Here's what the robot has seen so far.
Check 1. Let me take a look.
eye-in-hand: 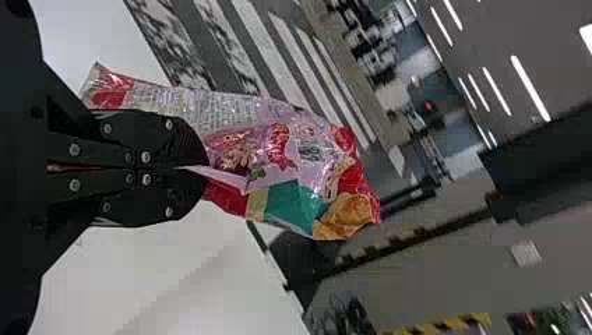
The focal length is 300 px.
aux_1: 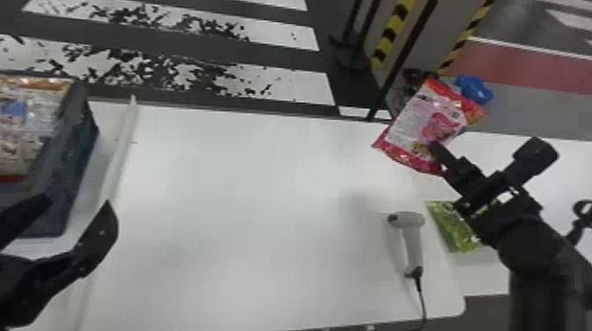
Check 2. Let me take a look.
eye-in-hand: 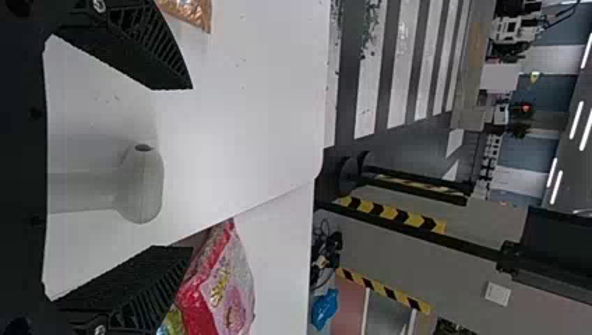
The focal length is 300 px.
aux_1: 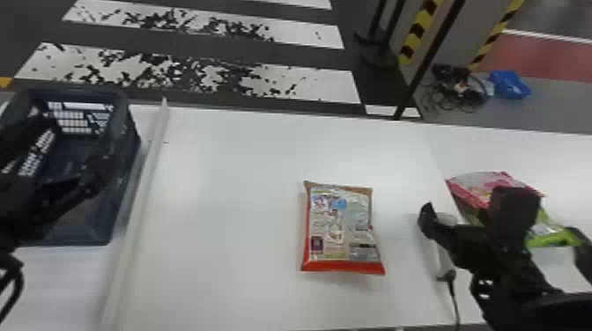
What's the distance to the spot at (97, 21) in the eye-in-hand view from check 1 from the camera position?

I'd estimate 0.45 metres.

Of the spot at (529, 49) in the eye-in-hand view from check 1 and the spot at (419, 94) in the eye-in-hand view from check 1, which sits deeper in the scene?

The spot at (419, 94) in the eye-in-hand view from check 1 sits farther back.

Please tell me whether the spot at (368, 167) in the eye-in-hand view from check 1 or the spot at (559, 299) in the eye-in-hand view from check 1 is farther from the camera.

The spot at (368, 167) in the eye-in-hand view from check 1, by depth.

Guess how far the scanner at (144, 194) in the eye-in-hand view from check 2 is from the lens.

Its depth is about 0.27 metres.

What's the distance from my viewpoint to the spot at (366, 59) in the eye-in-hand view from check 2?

2.39 metres.

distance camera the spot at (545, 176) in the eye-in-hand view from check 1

Roughly 1.10 metres.

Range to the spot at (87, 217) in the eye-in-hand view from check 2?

It's about 0.29 metres away.

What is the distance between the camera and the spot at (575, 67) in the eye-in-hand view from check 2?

Somewhere near 11.20 metres.

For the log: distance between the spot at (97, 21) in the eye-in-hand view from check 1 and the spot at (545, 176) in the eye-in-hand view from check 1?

Just about 1.39 metres.

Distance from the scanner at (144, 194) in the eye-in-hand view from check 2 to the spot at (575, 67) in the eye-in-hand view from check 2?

Approximately 15.51 metres.

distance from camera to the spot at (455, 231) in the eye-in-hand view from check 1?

Estimated at 1.17 metres.

